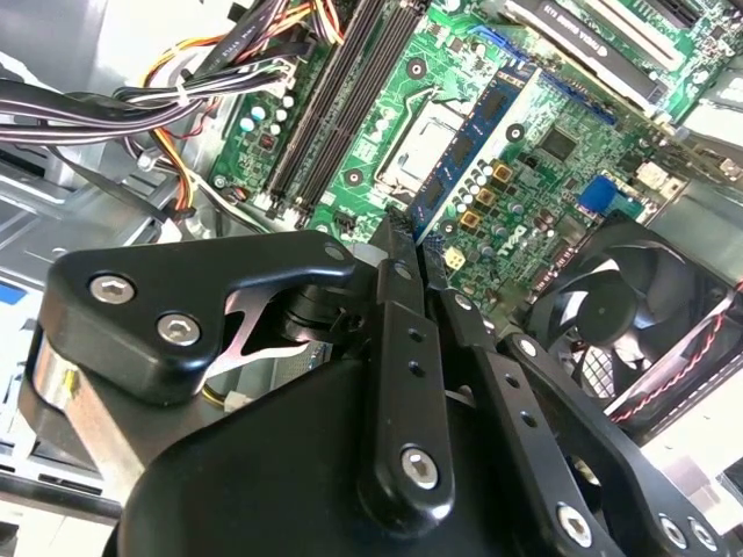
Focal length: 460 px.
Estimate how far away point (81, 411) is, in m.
0.071
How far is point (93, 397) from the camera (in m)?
0.068
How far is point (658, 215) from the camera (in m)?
0.277
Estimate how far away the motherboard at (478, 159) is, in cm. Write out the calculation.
Physical size ≈ 27.4 cm
Endpoints: (217, 159), (704, 159)
Size in pixels = 704 - 217 = 487 px
Distance = focal length · physical size / size in pixels = 460 · 27.4 / 487 = 25.9 cm
